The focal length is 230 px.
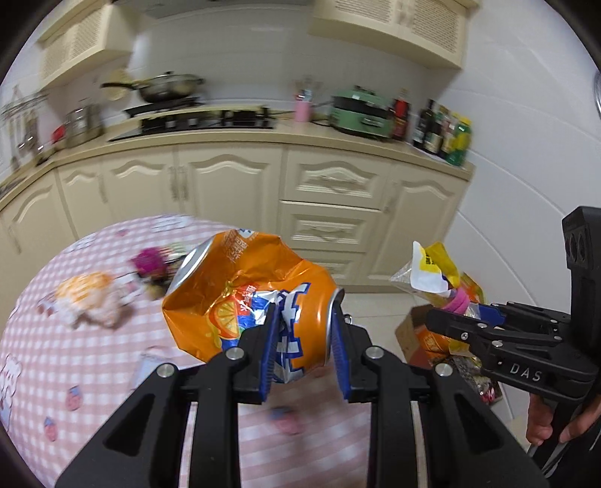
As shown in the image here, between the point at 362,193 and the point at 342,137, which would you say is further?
the point at 362,193

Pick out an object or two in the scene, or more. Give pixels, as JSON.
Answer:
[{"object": "litter", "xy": [89, 296]}, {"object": "checked tablecloth", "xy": [56, 338]}]

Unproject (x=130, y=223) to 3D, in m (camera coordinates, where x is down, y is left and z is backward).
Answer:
(-0.053, 0.327, -0.350)

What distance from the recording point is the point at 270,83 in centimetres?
99.1

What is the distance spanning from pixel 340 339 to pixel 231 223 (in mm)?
880

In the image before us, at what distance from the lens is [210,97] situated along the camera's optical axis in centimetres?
99.7

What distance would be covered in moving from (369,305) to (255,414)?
1.111m

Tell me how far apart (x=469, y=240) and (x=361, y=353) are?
1043mm

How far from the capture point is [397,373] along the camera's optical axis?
64 millimetres

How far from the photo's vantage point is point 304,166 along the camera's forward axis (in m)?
0.776

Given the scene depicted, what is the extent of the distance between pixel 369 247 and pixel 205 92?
1204 millimetres

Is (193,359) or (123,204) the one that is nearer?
(193,359)

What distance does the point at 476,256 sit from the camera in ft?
2.580

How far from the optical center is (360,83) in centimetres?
100.6

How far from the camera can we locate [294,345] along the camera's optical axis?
0.360 feet

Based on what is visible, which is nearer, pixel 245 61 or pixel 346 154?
pixel 346 154

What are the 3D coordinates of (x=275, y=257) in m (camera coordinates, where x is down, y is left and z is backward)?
(0.004, 0.017, -0.146)

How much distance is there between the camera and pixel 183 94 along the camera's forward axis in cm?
77.7
